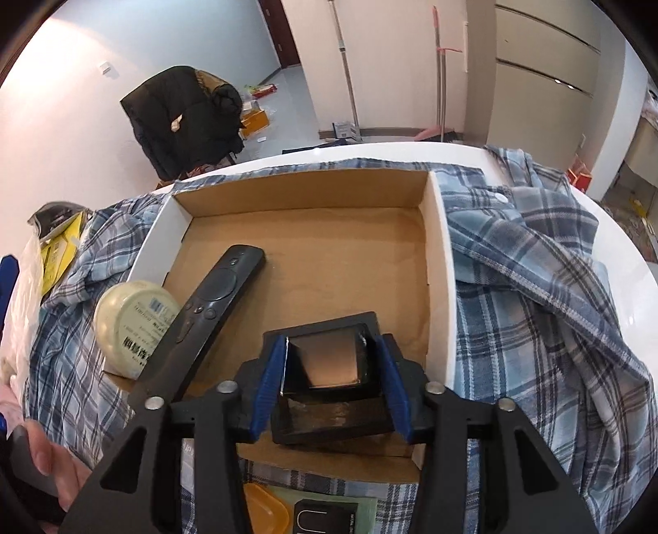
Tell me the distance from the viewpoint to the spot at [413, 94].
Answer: It's about 111.3 centimeters away.
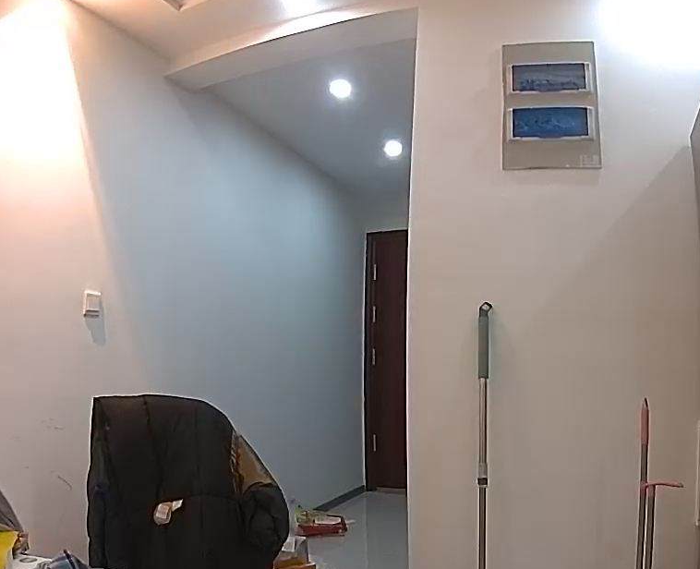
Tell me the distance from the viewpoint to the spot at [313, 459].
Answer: It's about 381.3 centimeters away.
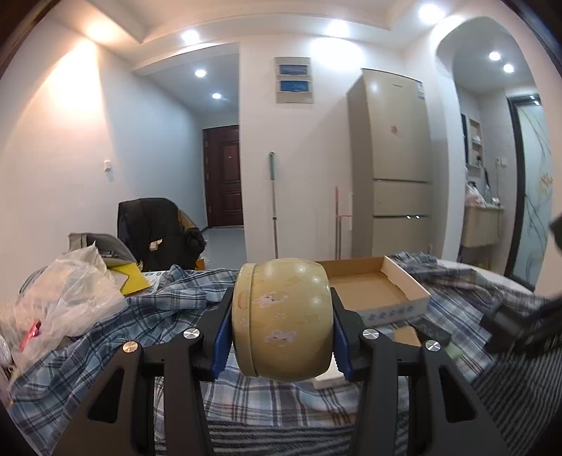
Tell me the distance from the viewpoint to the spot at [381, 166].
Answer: It's about 126.0 centimeters away.
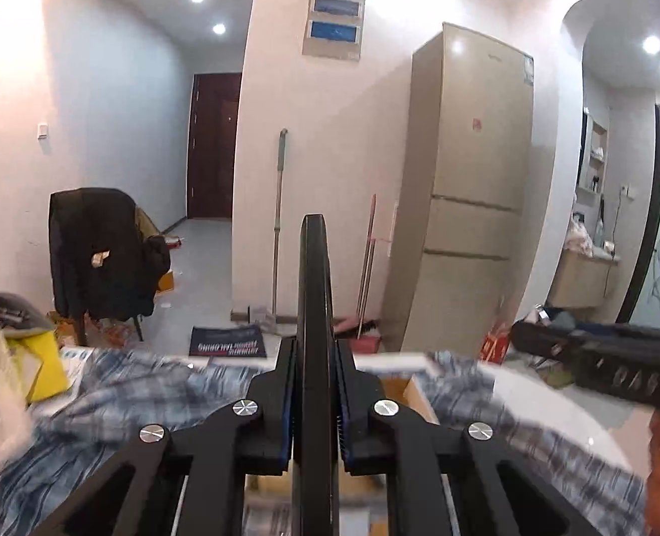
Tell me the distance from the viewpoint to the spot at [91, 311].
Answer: It's about 120.4 centimeters away.
